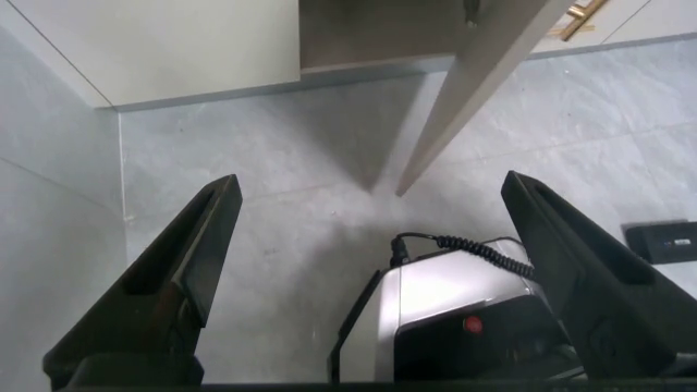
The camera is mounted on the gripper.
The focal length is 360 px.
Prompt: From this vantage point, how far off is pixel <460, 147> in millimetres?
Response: ~941 mm.

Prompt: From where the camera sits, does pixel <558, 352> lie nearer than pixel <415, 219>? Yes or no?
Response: Yes.

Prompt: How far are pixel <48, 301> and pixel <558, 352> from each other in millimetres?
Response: ~778 mm.

